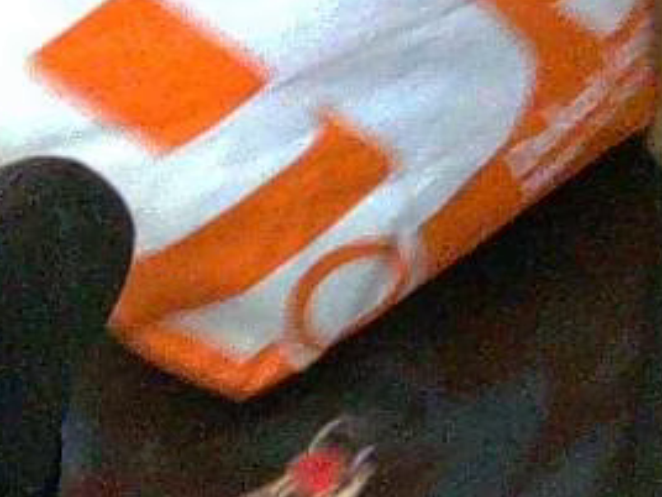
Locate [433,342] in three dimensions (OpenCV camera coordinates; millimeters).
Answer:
(45, 40, 436)

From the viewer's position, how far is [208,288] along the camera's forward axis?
1.296 feet

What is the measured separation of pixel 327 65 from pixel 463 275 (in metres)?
0.14

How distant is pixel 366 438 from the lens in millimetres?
409

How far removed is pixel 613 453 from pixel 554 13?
0.17 meters

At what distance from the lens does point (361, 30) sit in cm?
35.6

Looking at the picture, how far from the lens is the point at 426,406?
414 mm

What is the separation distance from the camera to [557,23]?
40.0 centimetres

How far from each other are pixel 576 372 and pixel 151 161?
0.632ft

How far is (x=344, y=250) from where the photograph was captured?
0.40m

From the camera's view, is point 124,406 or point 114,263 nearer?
point 114,263

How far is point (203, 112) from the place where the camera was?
352mm

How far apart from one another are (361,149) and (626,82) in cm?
14.3

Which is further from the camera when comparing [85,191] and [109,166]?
[109,166]

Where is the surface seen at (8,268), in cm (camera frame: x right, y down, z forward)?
(-2.5, 0.1, 7.8)

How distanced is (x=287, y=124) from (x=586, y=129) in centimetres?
15.3

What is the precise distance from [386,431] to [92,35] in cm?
19.5

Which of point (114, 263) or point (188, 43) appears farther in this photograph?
point (188, 43)

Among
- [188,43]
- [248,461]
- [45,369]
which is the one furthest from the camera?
[248,461]

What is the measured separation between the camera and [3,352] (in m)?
0.08

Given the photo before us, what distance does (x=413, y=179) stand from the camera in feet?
1.31

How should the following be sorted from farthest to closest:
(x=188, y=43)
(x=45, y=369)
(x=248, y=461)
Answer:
(x=248, y=461), (x=188, y=43), (x=45, y=369)

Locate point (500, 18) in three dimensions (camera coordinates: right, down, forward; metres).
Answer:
(0.067, -0.090, 0.383)
